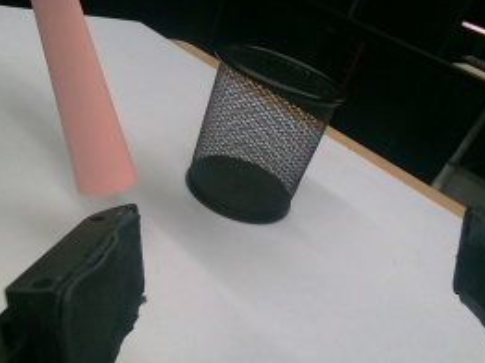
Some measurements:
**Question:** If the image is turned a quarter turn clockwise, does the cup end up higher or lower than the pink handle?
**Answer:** lower

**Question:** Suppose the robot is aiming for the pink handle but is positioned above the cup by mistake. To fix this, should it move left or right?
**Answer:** left

